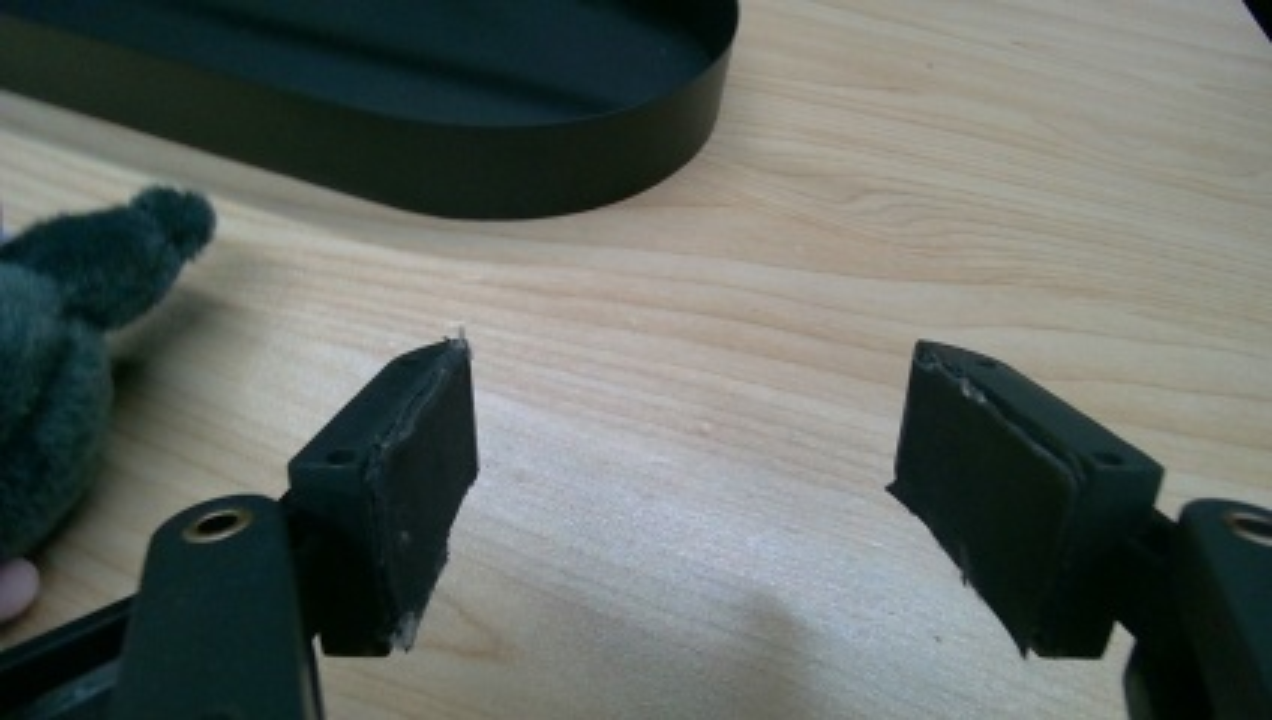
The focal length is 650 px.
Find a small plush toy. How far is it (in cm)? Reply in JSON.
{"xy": [91, 265], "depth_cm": 11.6}
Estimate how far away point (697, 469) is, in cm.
13.9
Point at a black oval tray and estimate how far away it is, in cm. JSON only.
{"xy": [253, 88], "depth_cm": 15.9}
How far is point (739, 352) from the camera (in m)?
0.16
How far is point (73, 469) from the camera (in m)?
0.11
